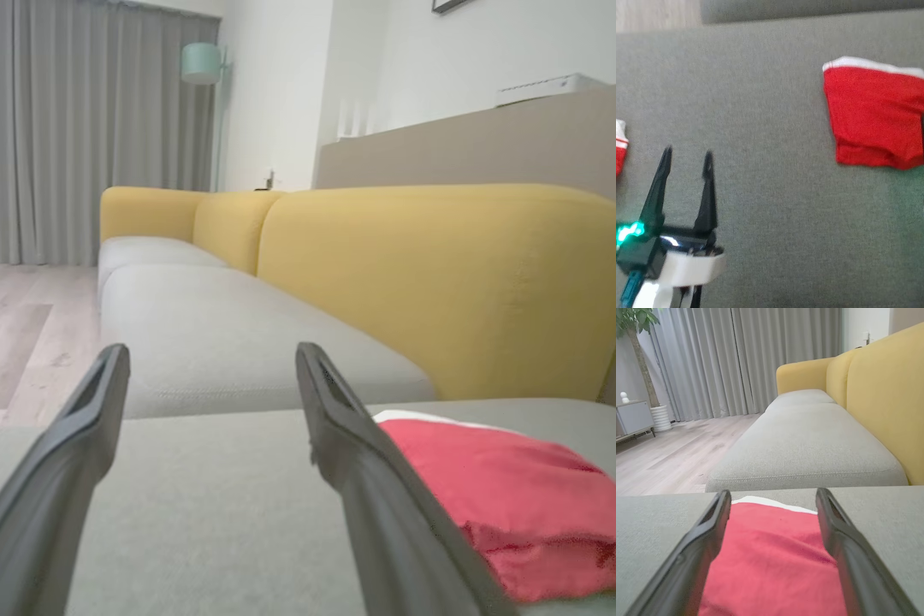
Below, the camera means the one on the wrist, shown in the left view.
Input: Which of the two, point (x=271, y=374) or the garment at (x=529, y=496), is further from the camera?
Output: Point (x=271, y=374).
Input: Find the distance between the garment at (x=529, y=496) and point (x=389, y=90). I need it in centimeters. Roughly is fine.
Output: 196 centimeters.
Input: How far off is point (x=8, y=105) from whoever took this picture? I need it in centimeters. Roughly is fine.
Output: 276 centimeters.
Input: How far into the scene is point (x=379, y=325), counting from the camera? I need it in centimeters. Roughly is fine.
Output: 101 centimeters.
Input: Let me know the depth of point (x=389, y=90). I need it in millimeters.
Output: 1940 millimeters.
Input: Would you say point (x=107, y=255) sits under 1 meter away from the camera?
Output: No.
